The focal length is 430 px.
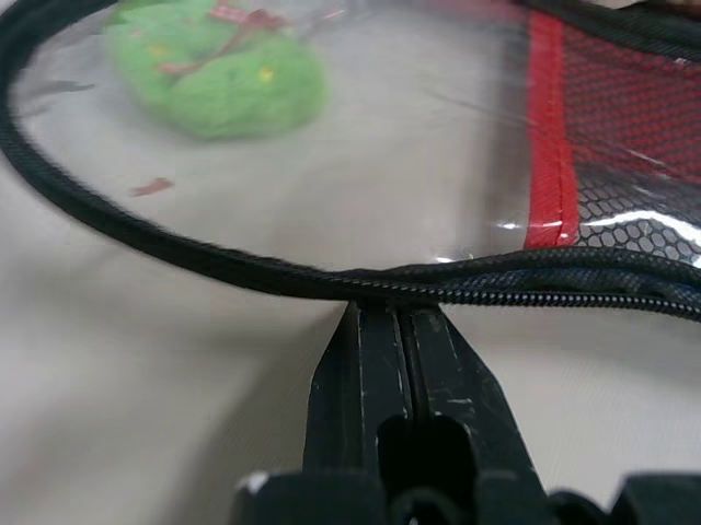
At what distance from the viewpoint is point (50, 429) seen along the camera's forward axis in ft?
0.279

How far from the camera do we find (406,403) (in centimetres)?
6.1

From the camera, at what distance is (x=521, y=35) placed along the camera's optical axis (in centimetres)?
16.1

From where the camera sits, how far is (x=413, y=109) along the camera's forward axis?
143mm

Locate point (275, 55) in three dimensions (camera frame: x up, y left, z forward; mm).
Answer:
(70, 25, 143)

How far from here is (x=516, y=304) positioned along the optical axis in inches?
3.18

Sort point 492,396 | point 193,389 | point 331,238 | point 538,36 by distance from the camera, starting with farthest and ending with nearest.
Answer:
point 538,36, point 331,238, point 193,389, point 492,396

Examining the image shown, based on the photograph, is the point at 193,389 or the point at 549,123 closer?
the point at 193,389

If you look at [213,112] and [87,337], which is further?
[213,112]

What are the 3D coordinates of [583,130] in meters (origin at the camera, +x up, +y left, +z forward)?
(0.039, -0.067, 0.124)

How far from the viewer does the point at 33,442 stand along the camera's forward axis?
0.275ft

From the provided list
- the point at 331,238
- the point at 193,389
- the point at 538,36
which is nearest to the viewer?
the point at 193,389

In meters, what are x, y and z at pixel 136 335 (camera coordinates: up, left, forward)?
(-0.015, 0.046, 0.093)

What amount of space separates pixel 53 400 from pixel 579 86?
0.166m

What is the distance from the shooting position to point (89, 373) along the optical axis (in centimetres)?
9.0

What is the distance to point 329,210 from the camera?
11.8cm

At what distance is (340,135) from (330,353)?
0.270 feet

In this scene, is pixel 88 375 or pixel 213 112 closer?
pixel 88 375

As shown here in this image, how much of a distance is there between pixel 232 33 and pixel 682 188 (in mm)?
144

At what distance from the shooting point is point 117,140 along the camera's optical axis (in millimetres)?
123

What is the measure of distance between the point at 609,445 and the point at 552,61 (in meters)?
0.126

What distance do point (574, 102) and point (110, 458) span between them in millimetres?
154

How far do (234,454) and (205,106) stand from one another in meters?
0.099
